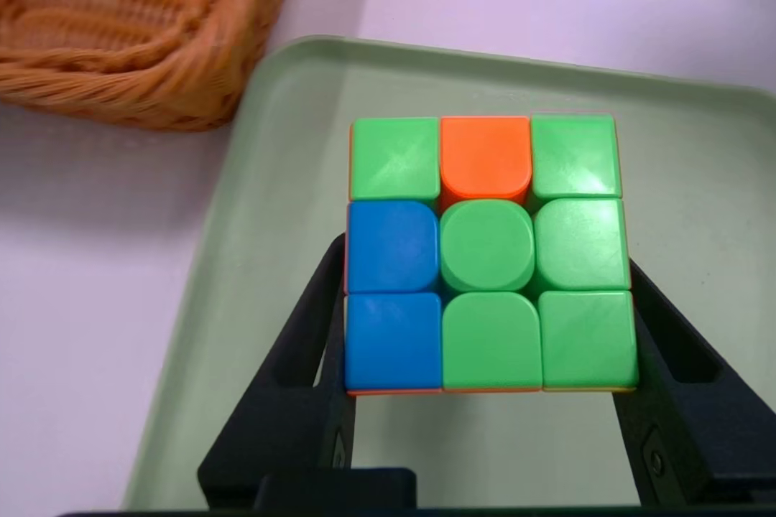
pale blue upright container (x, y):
not in frame
